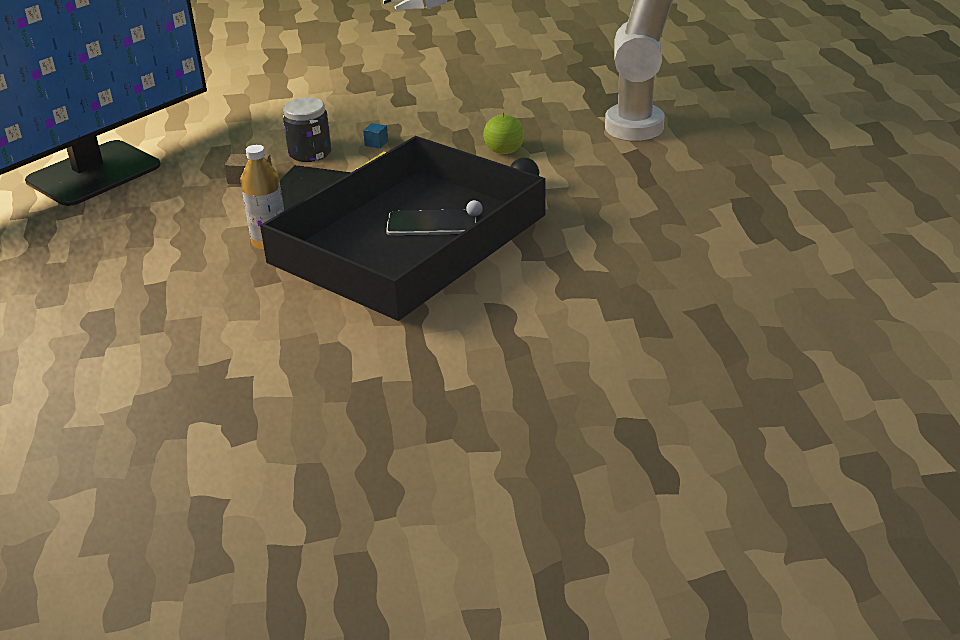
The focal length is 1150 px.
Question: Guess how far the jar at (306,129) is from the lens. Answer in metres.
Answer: 2.21 metres.

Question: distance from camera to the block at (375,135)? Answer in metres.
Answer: 2.28 metres.

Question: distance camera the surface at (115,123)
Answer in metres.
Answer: 2.24 metres.

